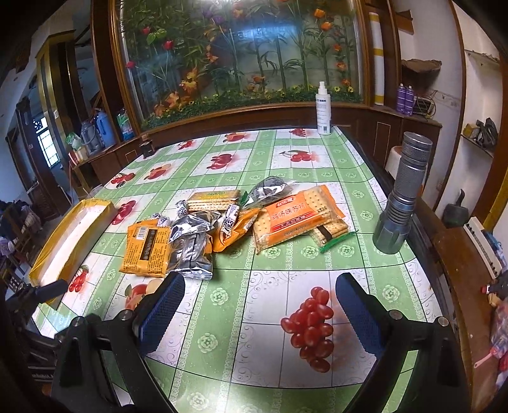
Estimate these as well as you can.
### If pixel size alone were used to judge real size, would that method underestimate or overestimate the orange soda-cracker pack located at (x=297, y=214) relative to the white spray bottle located at (x=323, y=106)?
overestimate

### If the white spray bottle located at (x=323, y=106) and the orange soda-cracker pack swapped places, would the white spray bottle located at (x=323, y=106) look bigger to the camera afterward?
yes

